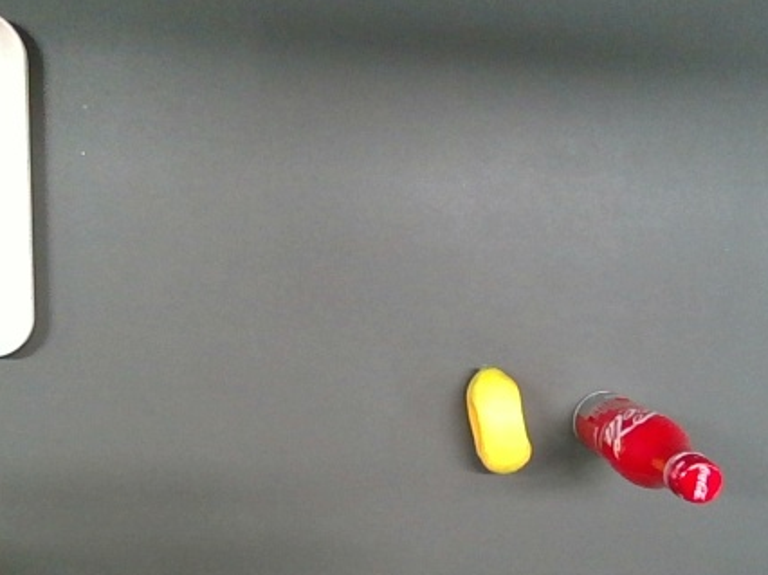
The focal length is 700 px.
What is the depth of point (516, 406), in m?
0.534
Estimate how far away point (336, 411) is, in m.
0.579
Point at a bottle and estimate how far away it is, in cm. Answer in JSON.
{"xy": [635, 438], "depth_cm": 46.8}
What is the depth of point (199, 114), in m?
0.545
